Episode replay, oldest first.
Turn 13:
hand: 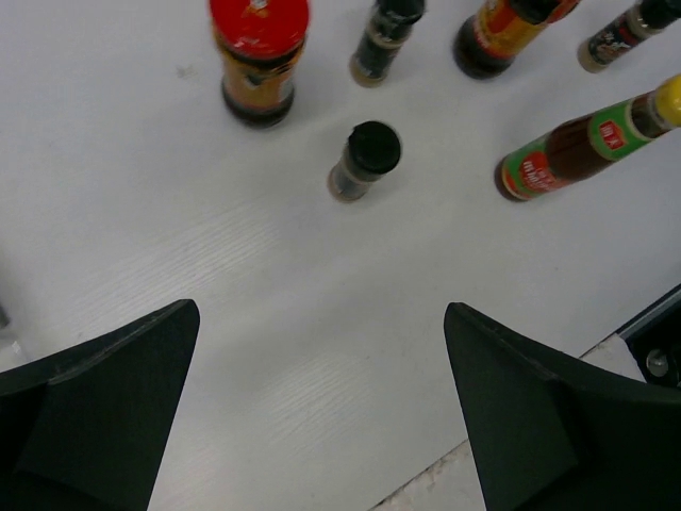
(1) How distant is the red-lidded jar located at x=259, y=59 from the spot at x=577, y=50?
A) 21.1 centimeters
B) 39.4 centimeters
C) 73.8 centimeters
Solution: B) 39.4 centimeters
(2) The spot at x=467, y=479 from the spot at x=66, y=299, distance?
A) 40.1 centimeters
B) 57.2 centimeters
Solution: A) 40.1 centimeters
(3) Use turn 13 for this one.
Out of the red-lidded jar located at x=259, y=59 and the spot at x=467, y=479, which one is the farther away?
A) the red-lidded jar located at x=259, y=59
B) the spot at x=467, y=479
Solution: B) the spot at x=467, y=479
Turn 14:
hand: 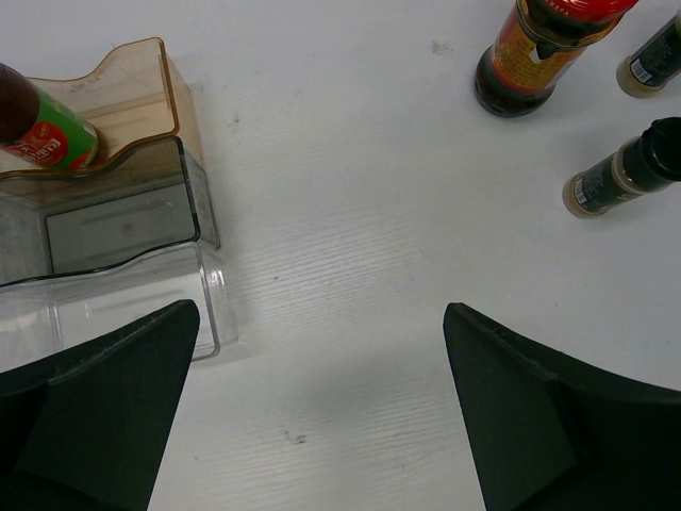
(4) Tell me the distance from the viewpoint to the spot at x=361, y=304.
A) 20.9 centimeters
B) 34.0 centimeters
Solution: B) 34.0 centimeters
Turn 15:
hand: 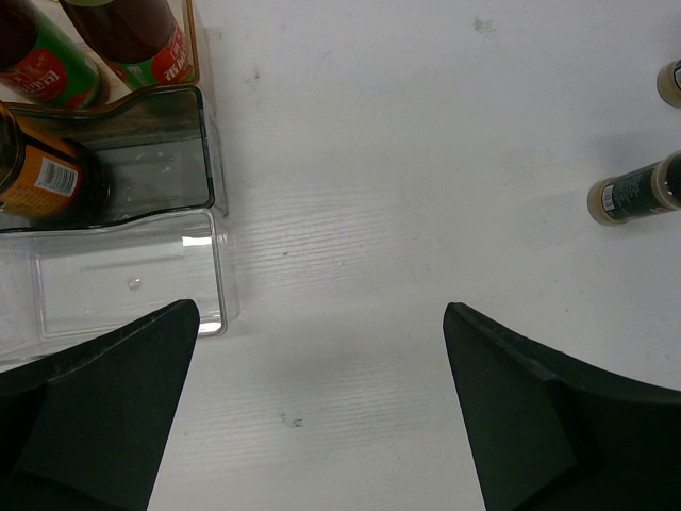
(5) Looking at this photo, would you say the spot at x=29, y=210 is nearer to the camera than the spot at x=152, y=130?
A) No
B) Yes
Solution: B) Yes
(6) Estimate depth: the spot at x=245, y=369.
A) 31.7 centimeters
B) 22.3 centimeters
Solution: A) 31.7 centimeters
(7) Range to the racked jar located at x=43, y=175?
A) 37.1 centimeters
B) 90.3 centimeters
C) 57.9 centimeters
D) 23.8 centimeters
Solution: D) 23.8 centimeters
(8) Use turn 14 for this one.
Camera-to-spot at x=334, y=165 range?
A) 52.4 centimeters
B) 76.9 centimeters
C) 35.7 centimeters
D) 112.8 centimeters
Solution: C) 35.7 centimeters
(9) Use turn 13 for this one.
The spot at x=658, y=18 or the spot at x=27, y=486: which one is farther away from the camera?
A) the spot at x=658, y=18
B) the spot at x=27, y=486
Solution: A) the spot at x=658, y=18
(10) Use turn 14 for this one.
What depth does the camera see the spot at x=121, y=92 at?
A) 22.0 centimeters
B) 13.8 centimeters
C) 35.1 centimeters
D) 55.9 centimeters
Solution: C) 35.1 centimeters
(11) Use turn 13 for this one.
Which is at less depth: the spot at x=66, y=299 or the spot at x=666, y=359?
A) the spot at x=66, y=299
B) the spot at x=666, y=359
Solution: A) the spot at x=66, y=299
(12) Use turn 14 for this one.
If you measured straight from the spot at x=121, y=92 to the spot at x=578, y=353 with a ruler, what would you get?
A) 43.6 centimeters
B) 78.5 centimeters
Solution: A) 43.6 centimeters
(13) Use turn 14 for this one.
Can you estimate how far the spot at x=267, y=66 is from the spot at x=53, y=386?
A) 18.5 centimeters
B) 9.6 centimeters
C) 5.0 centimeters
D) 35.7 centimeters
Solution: D) 35.7 centimeters
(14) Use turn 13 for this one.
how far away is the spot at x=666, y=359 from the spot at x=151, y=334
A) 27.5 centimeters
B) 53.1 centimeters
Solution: B) 53.1 centimeters
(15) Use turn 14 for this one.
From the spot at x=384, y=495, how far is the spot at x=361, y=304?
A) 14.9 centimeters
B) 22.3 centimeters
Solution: A) 14.9 centimeters
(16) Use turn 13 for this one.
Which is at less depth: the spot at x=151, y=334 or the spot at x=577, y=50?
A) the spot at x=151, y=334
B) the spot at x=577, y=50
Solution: A) the spot at x=151, y=334
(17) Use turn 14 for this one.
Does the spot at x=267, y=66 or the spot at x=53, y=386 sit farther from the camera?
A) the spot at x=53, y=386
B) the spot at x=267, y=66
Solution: B) the spot at x=267, y=66
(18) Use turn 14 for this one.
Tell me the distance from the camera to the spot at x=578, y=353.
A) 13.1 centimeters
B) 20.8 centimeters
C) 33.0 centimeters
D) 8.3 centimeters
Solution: C) 33.0 centimeters
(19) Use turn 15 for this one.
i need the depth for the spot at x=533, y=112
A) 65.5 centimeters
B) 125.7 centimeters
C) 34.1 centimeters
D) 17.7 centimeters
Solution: C) 34.1 centimeters
